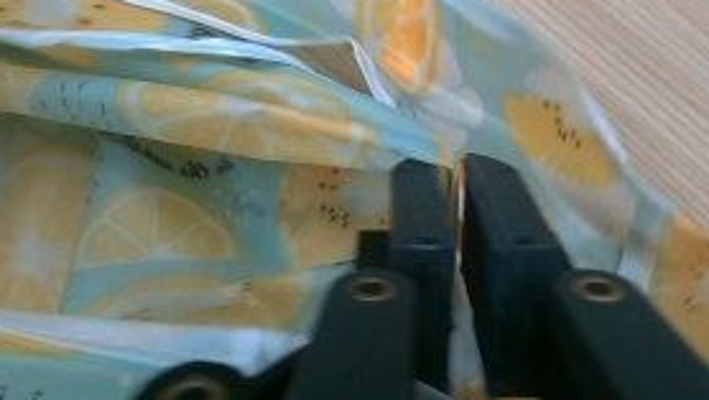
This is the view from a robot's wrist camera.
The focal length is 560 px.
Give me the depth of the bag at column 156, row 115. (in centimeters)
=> Approximately 12.0 cm.
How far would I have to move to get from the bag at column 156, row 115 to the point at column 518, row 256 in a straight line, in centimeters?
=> Approximately 8.3 cm.
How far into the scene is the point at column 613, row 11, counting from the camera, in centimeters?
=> Approximately 15.8 cm.
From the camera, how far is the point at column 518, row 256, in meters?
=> Approximately 0.074 m.
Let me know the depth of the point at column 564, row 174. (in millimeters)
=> Approximately 122 mm.
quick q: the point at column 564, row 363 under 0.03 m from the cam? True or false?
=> False.
